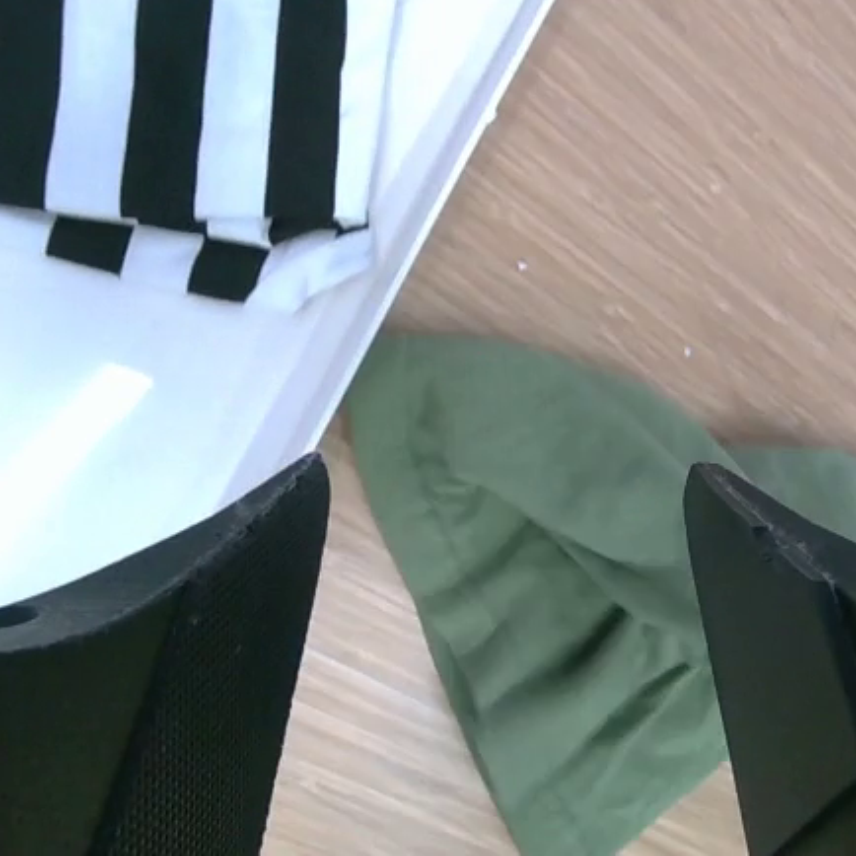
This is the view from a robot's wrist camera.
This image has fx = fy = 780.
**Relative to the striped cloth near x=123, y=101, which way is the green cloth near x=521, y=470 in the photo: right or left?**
right

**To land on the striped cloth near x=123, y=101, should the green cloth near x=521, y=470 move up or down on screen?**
up

